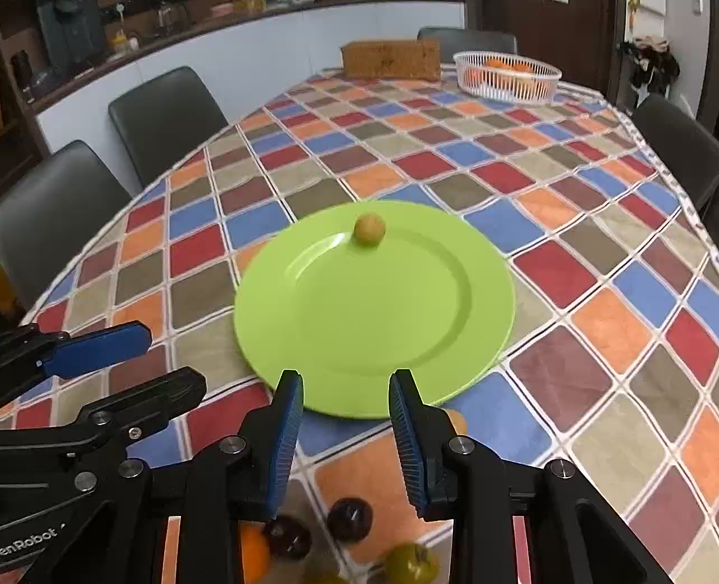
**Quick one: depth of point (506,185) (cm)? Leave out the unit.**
37.2

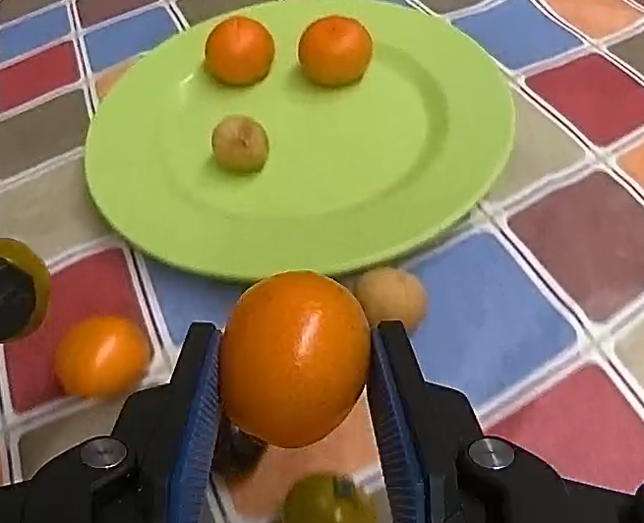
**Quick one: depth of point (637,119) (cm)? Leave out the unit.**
28.9

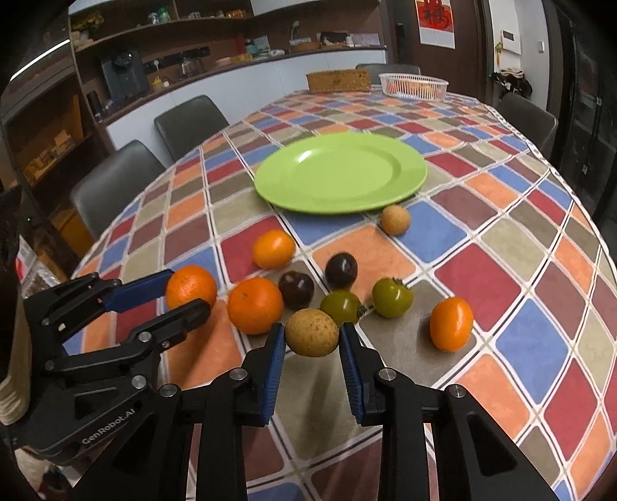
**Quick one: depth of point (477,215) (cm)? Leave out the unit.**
20.5

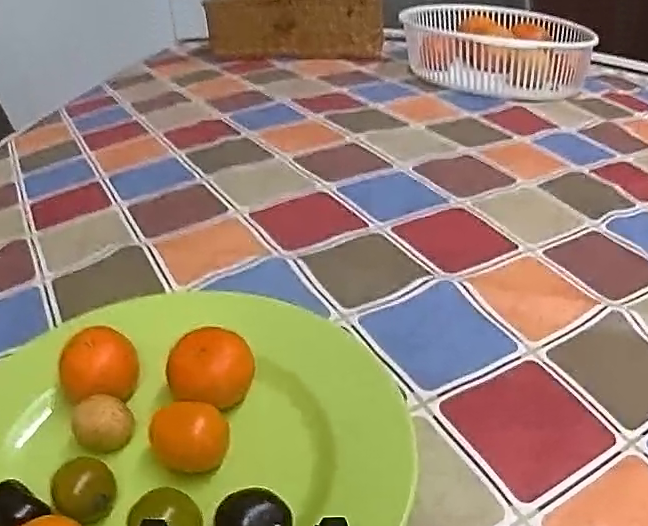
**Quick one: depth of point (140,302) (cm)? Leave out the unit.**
32.0

